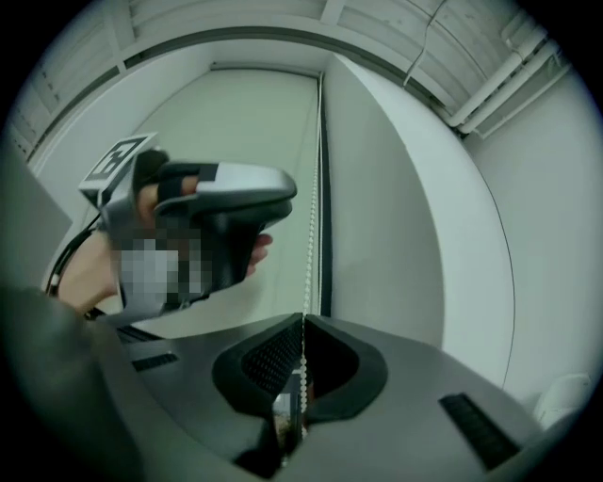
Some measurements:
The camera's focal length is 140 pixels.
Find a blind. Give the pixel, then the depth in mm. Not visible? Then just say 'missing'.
<236, 132>, 327 millimetres
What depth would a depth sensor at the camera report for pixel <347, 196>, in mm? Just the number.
271
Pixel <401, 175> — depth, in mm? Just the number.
137
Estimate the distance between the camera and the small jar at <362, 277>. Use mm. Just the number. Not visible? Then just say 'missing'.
missing
